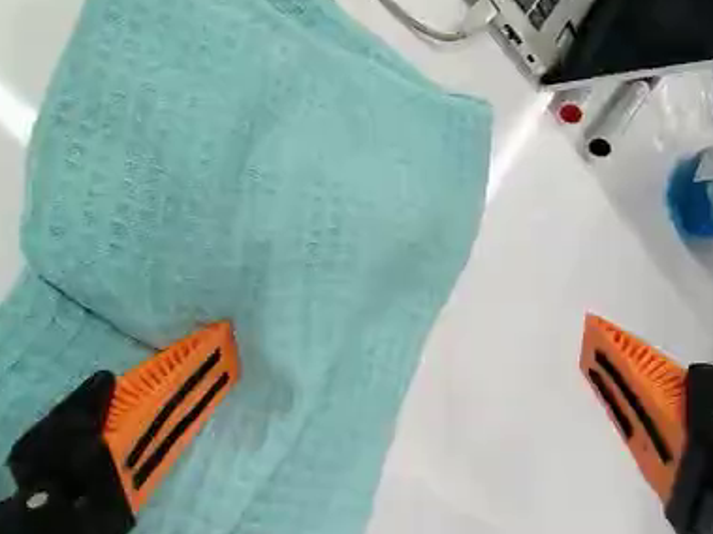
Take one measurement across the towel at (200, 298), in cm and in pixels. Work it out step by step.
Physical size ≈ 15.6 cm
Opposite edges: (22, 224), (407, 384)
Apparent size = √((407 − 22)² + (384 − 224)²) = 417 px
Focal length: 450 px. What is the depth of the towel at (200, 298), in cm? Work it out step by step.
Depth = focal length × physical size / apparent size = 450 × 15.6 / 417 = 16.8 cm
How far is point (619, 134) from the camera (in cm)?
33.5
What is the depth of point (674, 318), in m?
0.364
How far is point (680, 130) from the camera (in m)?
0.419
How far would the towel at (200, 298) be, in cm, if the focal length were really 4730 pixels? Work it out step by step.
Depth = focal length × physical size / apparent size = 4730 × 15.6 / 417 = 176.9 cm
